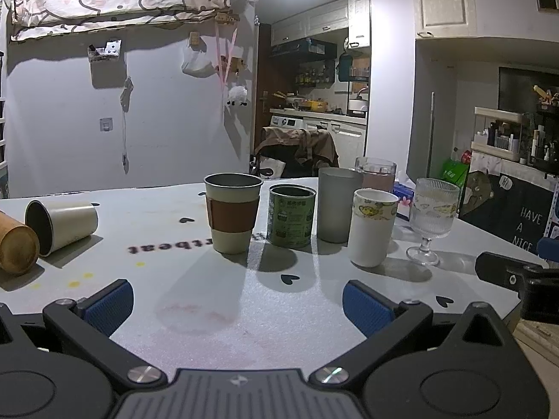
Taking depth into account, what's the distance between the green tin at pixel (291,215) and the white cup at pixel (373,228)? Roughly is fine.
Approx. 12 cm
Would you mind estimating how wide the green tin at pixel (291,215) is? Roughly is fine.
Approx. 7 cm
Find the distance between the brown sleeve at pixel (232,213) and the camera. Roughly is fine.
Approx. 42 cm
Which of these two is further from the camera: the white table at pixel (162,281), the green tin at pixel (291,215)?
The green tin
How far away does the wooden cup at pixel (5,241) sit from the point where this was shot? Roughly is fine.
Approx. 32 cm
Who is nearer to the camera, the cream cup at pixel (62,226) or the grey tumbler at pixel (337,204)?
The cream cup
